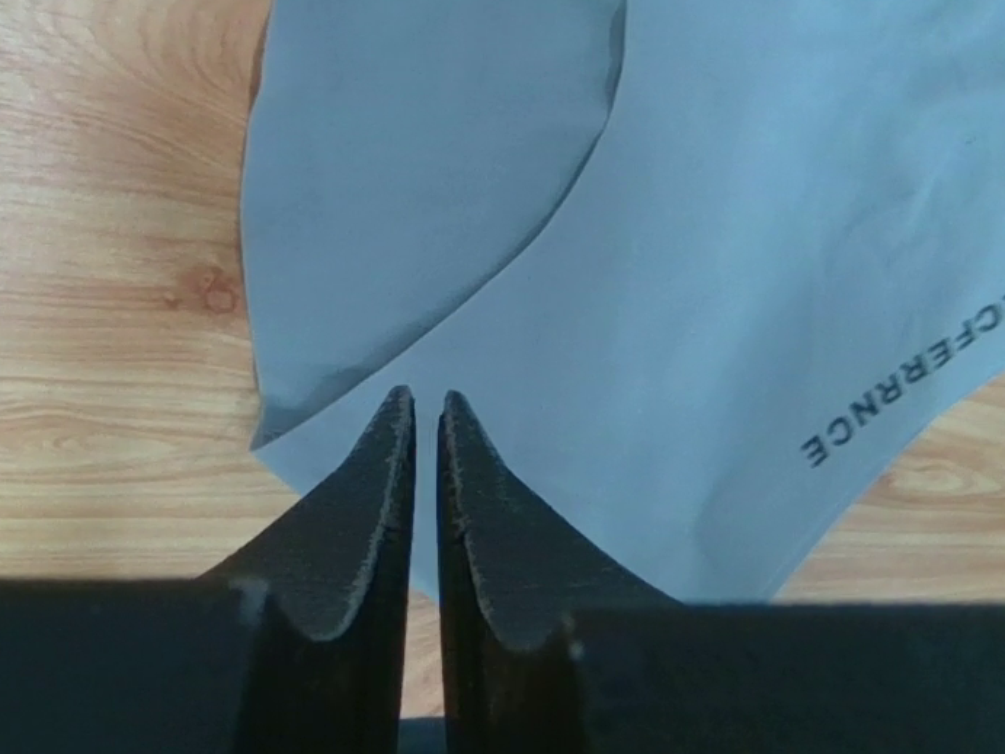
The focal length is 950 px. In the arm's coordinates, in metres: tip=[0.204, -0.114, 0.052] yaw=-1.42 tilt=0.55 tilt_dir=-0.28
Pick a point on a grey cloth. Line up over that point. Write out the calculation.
Grey cloth: at (796, 57)
Spot straight below the gripper: (366, 294)
Offset right in the picture ≈ 0.092 m
Offset up in the picture ≈ 0.046 m
Picture right, in the arm's axes = (cos(yaw), sin(yaw)) = (cos(-1.42), sin(-1.42)) = (0.150, -0.989)
Picture up, in the arm's axes = (-sin(yaw), cos(yaw)) = (0.989, 0.150)
Move = offset right · picture right + offset up · picture up = 0.092 · (0.150, -0.989) + 0.046 · (0.989, 0.150) = (0.059, -0.084) m
Target = tip + move = (0.204, -0.114) + (0.059, -0.084) = (0.263, -0.198) m
Distance to move = √(0.059² + (-0.084)²) = 0.103 m
Lined up before the move (within 0.02 m)? 0.103 ≥ 0.02, so no
